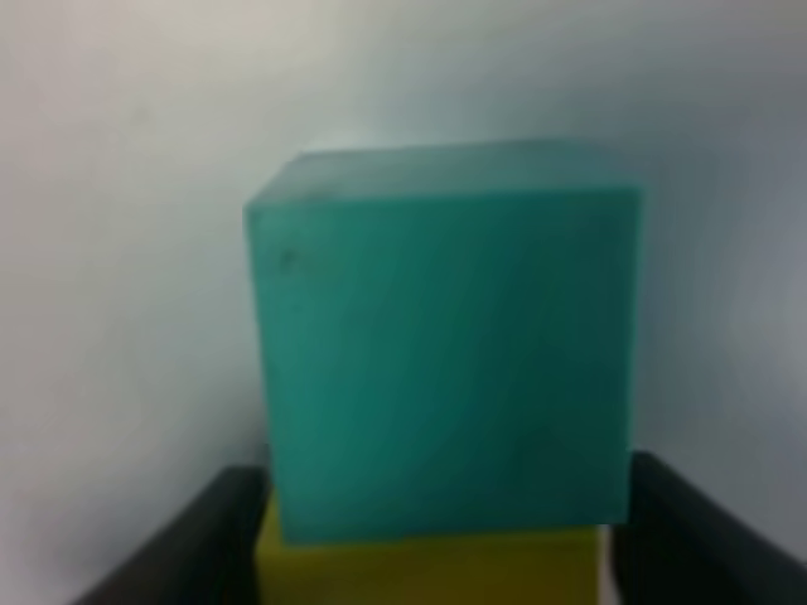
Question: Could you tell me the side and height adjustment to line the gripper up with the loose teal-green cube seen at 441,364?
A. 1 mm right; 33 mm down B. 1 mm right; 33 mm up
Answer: B. 1 mm right; 33 mm up

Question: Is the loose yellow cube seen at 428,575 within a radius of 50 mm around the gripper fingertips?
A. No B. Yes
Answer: B. Yes

